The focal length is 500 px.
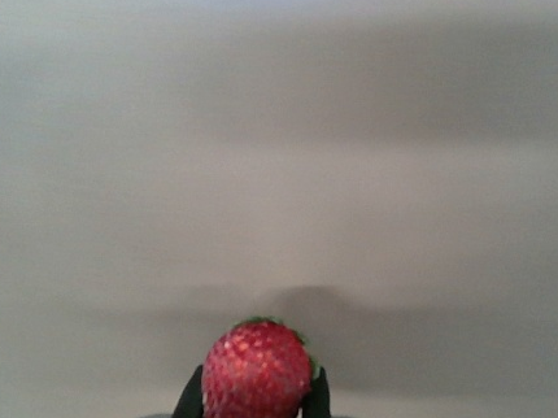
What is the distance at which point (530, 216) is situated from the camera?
0.144m

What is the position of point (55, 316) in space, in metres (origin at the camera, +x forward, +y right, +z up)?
(0.179, -0.079, -0.038)

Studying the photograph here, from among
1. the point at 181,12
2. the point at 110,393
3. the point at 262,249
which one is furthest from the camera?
the point at 110,393

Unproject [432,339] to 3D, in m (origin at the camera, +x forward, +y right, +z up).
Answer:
(0.163, 0.051, -0.043)

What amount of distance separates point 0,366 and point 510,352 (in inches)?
7.24

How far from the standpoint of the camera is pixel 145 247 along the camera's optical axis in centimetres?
16.5

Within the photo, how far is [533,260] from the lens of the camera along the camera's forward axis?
149 millimetres

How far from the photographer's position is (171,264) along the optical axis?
165 mm

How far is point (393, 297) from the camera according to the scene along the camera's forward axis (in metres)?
0.159

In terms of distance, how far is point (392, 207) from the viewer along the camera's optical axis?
149mm

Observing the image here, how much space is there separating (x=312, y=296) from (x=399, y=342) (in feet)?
0.109

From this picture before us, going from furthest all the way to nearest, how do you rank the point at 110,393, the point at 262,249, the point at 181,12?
the point at 110,393
the point at 262,249
the point at 181,12

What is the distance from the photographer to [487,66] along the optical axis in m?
0.132

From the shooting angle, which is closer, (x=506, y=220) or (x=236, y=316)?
(x=506, y=220)

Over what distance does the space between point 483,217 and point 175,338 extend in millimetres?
109

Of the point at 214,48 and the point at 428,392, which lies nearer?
the point at 214,48

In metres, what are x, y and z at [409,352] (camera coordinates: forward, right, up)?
(0.166, 0.044, -0.048)

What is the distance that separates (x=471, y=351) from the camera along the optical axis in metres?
0.163

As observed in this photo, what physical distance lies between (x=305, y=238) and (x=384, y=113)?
4.5 centimetres

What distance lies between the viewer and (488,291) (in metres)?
0.154

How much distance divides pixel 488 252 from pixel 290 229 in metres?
0.061

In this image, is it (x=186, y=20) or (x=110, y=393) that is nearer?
(x=186, y=20)

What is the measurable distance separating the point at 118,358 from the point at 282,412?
0.080m
